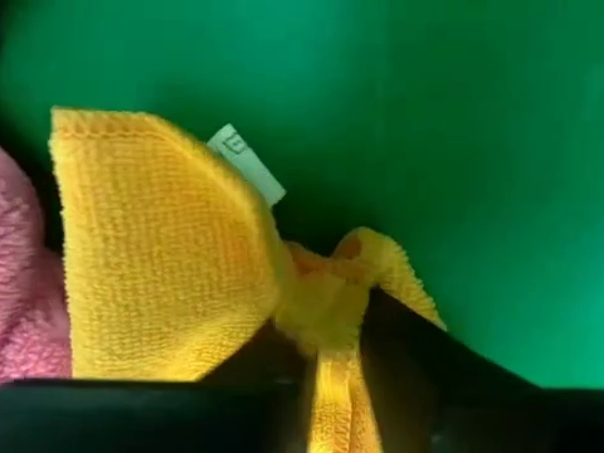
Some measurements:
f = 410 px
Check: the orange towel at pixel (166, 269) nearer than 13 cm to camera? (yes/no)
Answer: Yes
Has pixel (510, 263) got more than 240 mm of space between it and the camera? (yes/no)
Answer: No
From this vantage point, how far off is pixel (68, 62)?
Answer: 9.3 cm
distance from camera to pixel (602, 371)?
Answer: 10.6 cm
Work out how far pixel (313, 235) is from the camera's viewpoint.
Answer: 10.5 cm
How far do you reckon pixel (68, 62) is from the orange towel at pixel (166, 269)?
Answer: 5.3 cm
